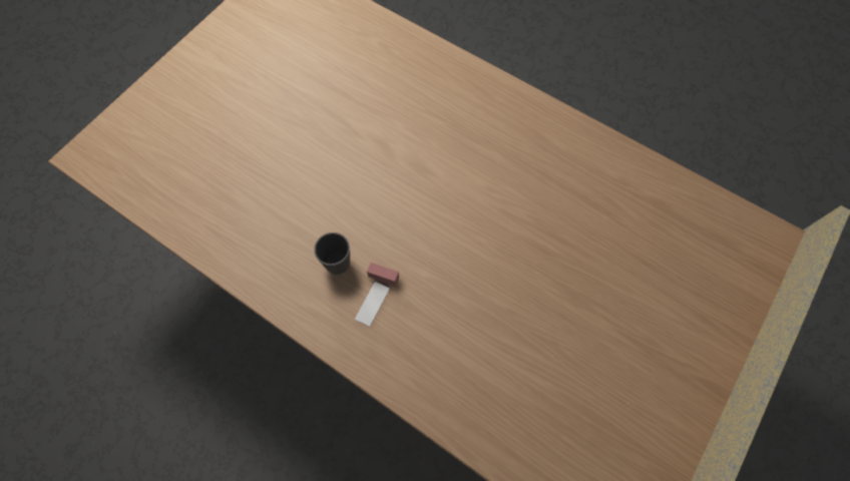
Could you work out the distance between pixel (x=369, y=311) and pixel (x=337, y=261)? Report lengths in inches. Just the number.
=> 5.3
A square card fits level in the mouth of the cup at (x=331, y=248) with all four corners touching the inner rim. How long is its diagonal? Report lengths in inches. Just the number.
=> 2.6
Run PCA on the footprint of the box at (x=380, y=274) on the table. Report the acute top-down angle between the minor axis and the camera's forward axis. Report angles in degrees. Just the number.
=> 20
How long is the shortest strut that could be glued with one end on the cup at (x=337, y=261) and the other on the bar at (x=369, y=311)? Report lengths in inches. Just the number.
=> 2.6
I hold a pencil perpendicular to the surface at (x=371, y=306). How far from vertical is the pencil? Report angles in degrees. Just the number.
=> 0
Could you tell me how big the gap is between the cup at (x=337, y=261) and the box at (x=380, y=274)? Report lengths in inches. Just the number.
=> 1.7
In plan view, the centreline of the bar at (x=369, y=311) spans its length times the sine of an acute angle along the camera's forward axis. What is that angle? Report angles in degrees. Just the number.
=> 64
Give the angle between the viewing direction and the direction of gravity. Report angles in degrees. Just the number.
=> 23
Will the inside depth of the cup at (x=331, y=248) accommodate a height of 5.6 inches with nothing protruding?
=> no
